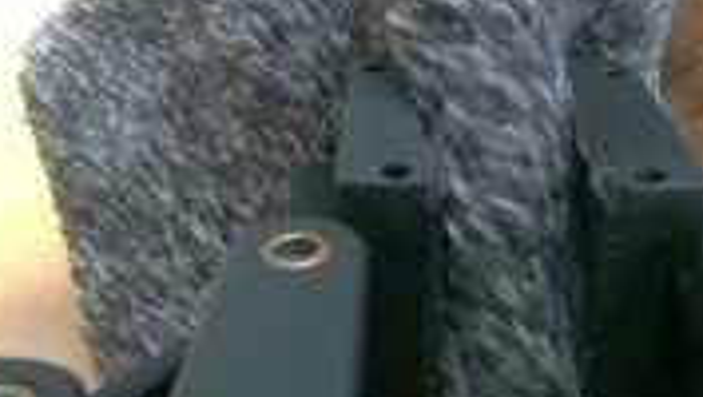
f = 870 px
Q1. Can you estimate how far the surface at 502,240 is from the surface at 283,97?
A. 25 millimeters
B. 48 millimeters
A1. B

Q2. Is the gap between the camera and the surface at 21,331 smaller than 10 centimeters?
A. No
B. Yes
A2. A

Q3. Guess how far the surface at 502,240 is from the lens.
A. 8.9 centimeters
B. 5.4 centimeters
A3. A

